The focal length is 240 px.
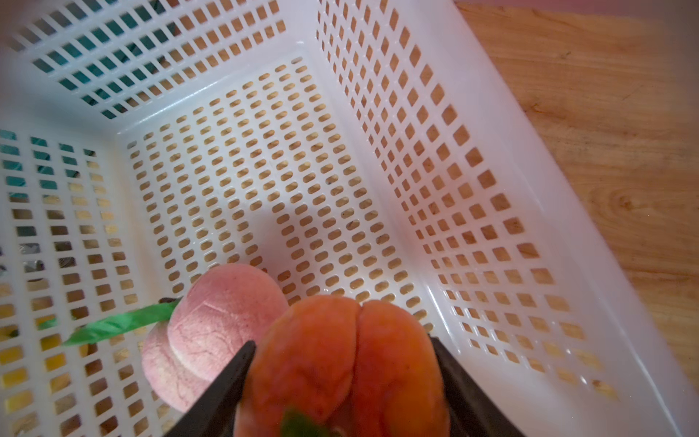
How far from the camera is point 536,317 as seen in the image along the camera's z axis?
4.32 inches

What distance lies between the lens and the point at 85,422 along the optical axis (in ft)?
0.428

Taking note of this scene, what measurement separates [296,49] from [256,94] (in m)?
0.052

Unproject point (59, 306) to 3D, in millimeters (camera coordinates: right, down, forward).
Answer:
(-164, 50, 141)

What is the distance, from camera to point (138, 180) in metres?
0.209

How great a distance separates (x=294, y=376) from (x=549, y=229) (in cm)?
9.9

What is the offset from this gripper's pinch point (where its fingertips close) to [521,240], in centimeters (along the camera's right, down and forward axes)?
(7.4, -4.1, 0.7)

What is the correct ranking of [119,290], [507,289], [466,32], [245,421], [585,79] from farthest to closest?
[585,79]
[119,290]
[507,289]
[466,32]
[245,421]

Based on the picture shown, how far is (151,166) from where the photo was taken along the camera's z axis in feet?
0.689

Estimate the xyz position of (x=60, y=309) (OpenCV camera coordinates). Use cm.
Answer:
(-16.4, 5.1, 14.1)

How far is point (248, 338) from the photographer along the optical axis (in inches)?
4.85

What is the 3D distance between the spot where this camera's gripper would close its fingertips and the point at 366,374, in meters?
0.030

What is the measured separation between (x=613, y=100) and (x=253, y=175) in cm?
29.5

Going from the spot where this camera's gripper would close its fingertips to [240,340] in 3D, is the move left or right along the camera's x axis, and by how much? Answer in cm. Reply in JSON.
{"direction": "left", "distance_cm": 5.2}

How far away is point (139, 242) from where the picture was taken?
198 millimetres

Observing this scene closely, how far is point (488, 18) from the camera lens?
213 millimetres

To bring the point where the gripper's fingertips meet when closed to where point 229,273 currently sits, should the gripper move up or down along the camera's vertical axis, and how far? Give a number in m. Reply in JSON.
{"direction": "up", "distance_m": 0.020}

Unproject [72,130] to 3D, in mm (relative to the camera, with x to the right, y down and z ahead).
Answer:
(-210, -61, 189)

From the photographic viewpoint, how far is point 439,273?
0.167 m

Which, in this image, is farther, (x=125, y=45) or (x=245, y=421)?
(x=125, y=45)

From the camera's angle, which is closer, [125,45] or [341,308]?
[341,308]

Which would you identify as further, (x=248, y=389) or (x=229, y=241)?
(x=229, y=241)

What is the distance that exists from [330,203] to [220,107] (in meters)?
0.127

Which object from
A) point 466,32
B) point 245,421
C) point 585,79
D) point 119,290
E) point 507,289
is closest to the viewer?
point 245,421

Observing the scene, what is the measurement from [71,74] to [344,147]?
0.198m

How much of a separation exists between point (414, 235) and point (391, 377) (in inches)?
4.77

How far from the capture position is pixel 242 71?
0.704 ft
